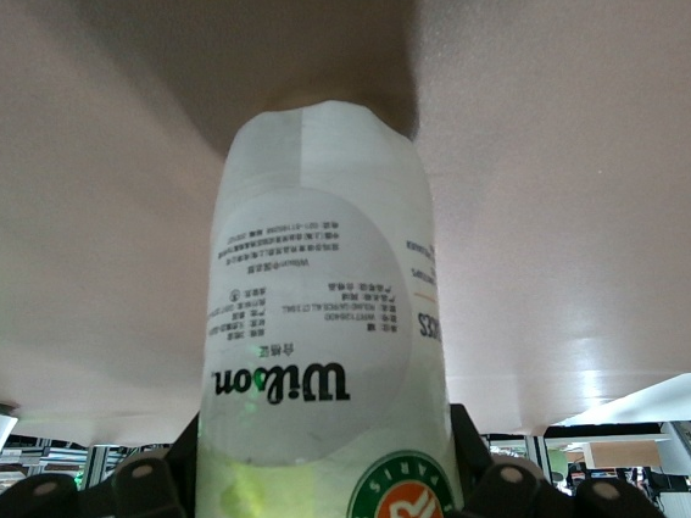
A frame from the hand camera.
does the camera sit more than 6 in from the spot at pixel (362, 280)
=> no
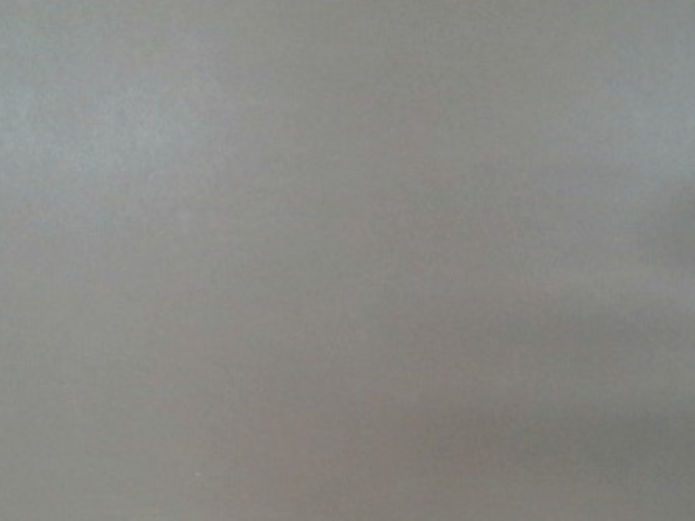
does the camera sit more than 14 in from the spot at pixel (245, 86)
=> yes
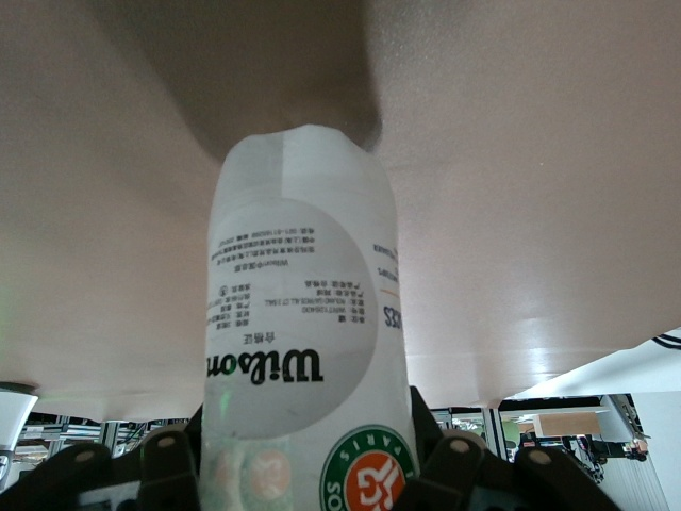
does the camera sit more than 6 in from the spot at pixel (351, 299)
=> no
